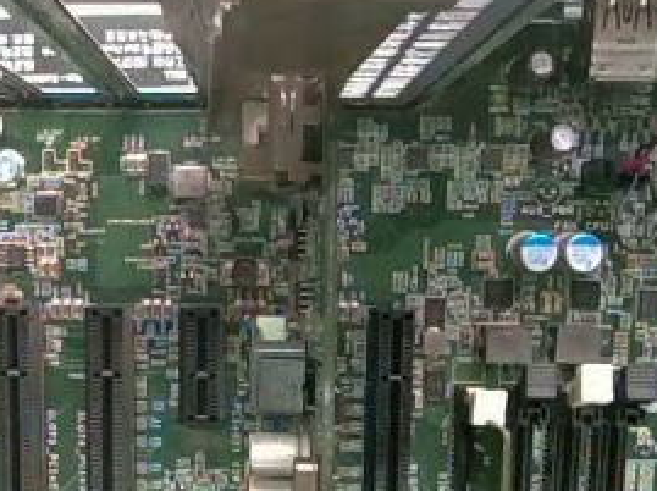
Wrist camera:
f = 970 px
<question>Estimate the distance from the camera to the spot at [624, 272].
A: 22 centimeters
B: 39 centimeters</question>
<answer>A</answer>
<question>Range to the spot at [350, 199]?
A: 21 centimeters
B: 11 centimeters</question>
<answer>A</answer>
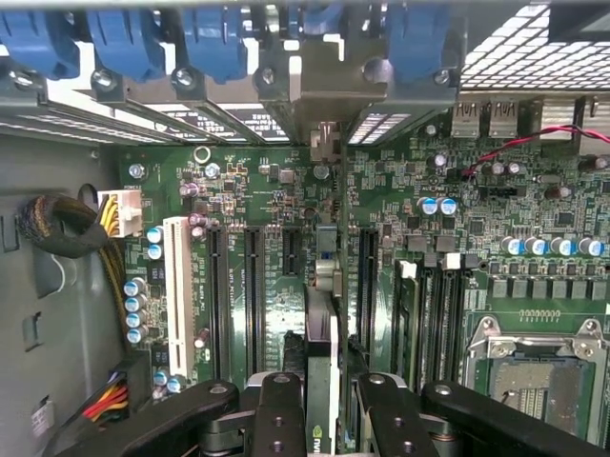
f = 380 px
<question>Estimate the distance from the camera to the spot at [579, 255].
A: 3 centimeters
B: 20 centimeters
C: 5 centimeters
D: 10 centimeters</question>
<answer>B</answer>
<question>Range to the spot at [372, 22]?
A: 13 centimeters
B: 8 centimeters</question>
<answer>B</answer>
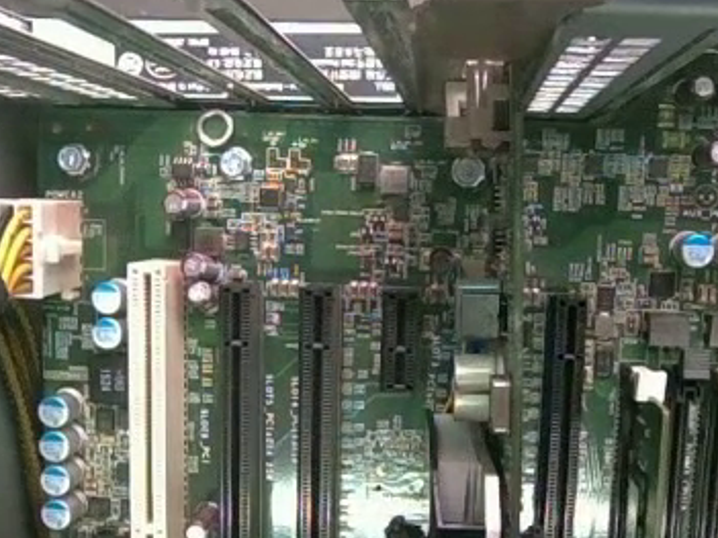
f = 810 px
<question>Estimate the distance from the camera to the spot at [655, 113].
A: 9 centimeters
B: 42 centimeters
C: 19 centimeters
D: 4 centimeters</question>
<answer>C</answer>
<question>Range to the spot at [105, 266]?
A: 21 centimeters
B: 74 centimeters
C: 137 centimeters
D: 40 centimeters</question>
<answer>A</answer>
